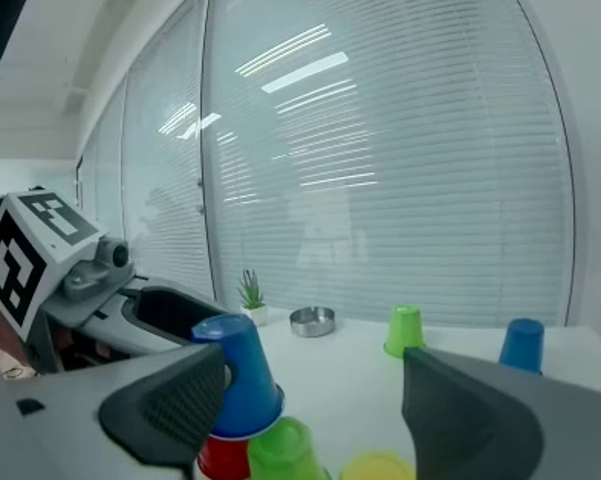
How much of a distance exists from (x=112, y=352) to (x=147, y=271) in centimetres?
139.1

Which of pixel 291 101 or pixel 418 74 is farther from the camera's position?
pixel 291 101

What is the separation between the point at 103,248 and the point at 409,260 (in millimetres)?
523

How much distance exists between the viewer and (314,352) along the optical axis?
1.262 ft

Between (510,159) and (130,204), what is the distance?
1788 millimetres

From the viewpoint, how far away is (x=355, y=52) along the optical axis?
48.3 cm

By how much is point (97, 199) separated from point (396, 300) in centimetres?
278.9

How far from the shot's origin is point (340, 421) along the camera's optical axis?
227mm

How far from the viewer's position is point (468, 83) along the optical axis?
0.366 m

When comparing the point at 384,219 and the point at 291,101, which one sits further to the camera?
the point at 291,101

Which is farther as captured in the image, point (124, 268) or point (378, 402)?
point (378, 402)

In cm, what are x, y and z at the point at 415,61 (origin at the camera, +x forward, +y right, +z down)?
(41.5, 26.0, -40.8)

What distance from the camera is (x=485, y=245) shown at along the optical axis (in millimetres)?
399

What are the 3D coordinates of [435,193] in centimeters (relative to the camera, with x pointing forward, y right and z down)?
(44.3, 28.5, -9.9)

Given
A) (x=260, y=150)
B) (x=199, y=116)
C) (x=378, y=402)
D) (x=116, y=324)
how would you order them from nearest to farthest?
(x=116, y=324) < (x=378, y=402) < (x=260, y=150) < (x=199, y=116)

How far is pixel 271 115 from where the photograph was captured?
2.092 feet

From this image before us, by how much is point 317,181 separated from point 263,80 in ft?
1.284

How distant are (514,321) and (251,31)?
3.463 ft

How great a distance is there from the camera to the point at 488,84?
13.52 inches

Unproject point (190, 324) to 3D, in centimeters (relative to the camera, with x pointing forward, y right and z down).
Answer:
(18.9, -9.8, 7.5)

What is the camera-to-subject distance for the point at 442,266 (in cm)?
45.1

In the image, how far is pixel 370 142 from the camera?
1.646 feet

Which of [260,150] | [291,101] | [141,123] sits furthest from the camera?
[141,123]
